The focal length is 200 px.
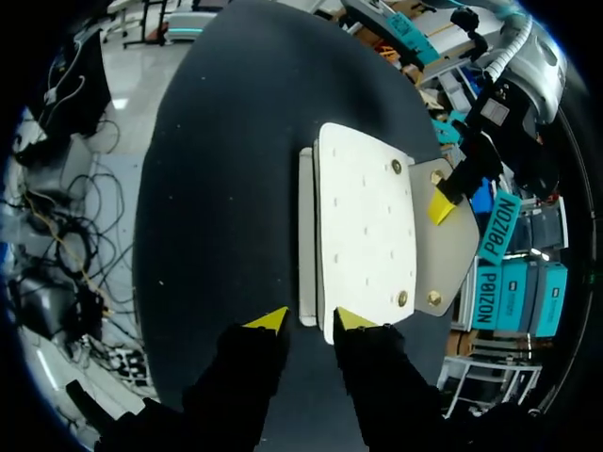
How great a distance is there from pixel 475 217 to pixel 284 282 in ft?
0.692

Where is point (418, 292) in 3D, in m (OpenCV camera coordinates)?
(0.135, 0.073, 0.219)

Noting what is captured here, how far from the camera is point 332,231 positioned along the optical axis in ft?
0.544

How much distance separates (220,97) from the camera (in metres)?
0.167

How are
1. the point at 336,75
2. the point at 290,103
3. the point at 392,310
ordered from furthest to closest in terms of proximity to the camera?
the point at 336,75 → the point at 290,103 → the point at 392,310

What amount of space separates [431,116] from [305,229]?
2.697m

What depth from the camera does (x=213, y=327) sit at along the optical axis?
0.490ft

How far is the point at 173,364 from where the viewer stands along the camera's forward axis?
12.1 cm

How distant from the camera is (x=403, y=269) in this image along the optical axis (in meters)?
0.207

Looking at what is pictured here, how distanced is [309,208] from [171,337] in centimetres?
18.1

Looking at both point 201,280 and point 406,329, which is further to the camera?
point 406,329

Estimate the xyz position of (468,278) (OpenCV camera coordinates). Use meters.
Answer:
(0.798, 0.224, 0.771)

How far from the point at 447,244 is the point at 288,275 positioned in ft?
0.585

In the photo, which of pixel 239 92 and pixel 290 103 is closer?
pixel 239 92

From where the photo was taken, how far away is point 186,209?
148 millimetres

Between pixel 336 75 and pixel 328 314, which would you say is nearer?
pixel 328 314

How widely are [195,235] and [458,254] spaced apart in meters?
0.261

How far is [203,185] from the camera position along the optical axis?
0.157 m

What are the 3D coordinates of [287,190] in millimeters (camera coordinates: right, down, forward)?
(-25, -46, 205)

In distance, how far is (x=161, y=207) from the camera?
0.444 feet

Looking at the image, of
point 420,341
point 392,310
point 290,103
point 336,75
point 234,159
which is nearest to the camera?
point 234,159

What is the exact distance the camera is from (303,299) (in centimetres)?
18.8

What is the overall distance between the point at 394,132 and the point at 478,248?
29.7 centimetres
